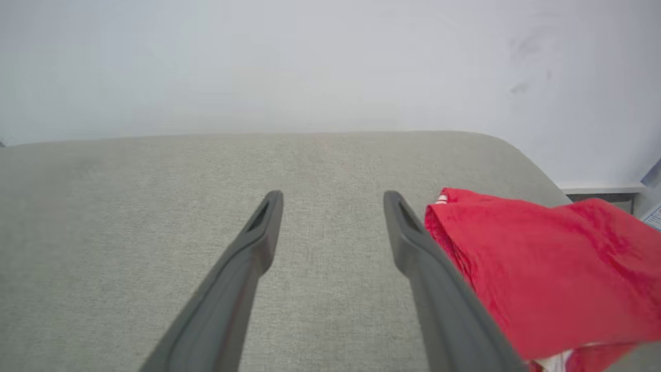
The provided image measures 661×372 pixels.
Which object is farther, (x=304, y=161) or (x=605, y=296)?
(x=304, y=161)

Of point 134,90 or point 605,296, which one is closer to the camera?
point 605,296

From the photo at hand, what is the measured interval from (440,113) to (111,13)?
72.7 centimetres

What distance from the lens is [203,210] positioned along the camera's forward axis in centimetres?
29.3

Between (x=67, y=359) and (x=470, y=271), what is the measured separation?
0.331 m

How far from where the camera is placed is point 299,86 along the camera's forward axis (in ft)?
1.837

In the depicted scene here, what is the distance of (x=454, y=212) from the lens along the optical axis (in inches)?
9.79

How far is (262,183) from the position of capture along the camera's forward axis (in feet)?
1.077

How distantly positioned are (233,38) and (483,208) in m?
0.533

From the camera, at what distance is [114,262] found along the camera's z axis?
0.244m

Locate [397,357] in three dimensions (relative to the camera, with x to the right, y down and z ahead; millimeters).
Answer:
(51, 130, 186)

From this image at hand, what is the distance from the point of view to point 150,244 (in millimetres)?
259

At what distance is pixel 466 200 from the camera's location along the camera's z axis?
0.279m

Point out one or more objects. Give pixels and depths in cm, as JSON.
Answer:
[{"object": "garment", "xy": [541, 268], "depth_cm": 20.2}]

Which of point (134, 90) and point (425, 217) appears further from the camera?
point (134, 90)

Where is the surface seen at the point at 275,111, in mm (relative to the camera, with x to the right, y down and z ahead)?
(-127, -170, 598)

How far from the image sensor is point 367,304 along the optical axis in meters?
0.213

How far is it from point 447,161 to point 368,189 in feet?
0.458
